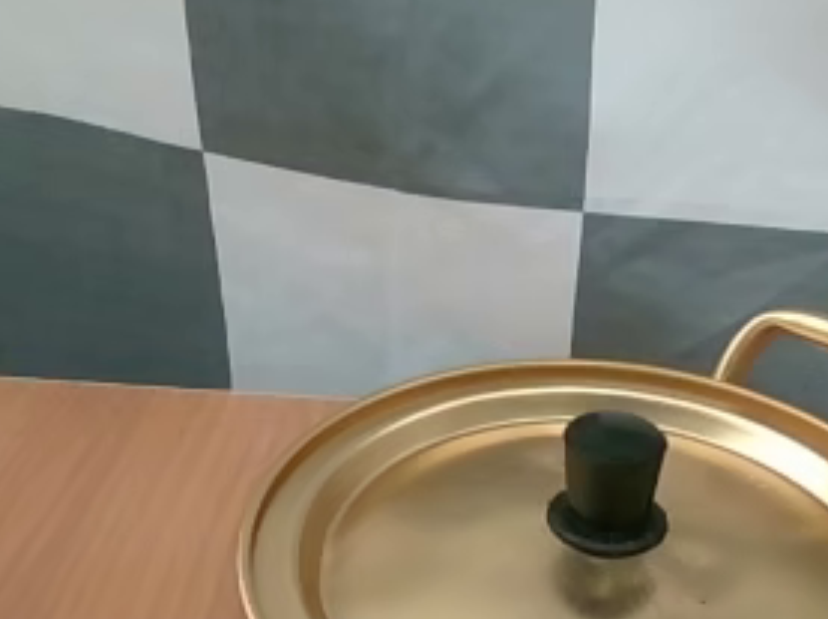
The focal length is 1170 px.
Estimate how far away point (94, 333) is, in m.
0.53
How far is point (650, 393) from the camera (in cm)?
33.9
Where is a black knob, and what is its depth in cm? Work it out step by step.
Position in the image: (611, 515)
Endpoints: (606, 414), (606, 557)
Size in pixels = 557 - 414 = 143 px
Actual size ≈ 3.2 cm
Distance = focal length · actual size / size in pixels = 1170 · 3.2 / 143 = 26.2 cm
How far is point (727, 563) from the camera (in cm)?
26.6
